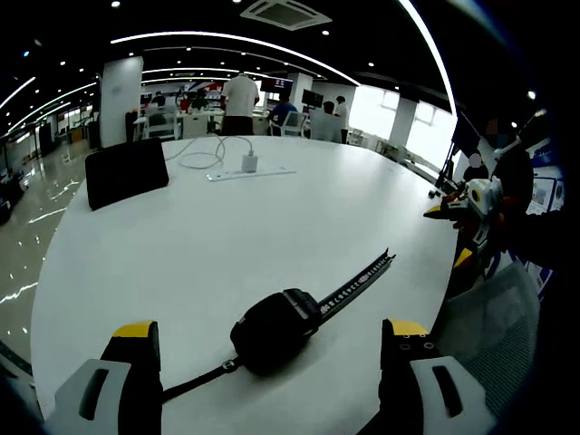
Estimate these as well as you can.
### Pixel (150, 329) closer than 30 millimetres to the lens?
No

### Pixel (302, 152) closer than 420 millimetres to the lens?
No

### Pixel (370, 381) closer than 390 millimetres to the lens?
Yes

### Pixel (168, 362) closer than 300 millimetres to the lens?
Yes

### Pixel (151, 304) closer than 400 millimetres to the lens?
Yes

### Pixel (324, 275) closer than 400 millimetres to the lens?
Yes

